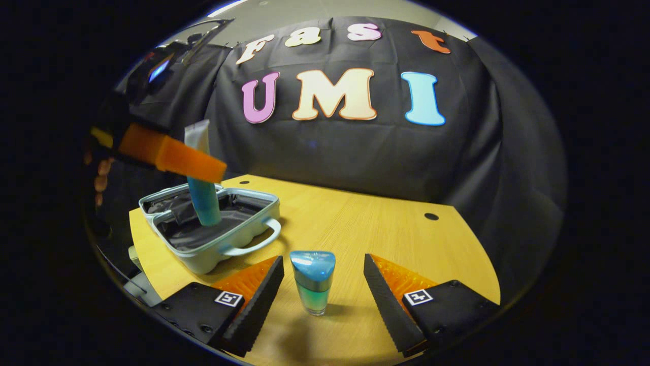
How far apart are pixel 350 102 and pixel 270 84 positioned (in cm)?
43.1

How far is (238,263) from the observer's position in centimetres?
27.9

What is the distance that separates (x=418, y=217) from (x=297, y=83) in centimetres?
84.4

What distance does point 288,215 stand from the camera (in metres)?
0.508

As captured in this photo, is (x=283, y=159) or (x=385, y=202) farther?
(x=283, y=159)

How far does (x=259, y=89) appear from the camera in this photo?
0.674 m

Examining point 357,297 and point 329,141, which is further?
point 329,141

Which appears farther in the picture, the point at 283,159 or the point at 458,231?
the point at 283,159

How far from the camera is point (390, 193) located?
68.6cm

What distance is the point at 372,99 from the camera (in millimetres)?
579

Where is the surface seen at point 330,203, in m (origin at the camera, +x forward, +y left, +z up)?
(0.615, -0.024, -0.069)

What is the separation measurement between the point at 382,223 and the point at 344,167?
343 mm

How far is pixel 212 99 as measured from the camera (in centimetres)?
79.5

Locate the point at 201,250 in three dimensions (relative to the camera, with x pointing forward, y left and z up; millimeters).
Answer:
(200, 215, -126)

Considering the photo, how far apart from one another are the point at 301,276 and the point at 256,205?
0.392 metres

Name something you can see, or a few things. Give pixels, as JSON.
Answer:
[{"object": "bottle", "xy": [313, 282]}]

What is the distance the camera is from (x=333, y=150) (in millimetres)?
701

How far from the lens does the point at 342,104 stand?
0.620 m
